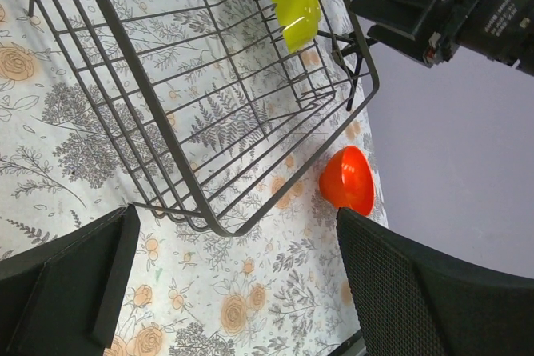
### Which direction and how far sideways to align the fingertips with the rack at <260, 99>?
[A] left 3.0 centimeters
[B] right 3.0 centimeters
B

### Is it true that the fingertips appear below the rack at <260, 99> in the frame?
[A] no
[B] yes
B

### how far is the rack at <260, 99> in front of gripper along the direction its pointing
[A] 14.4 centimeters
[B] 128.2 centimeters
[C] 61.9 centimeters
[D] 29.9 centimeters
D

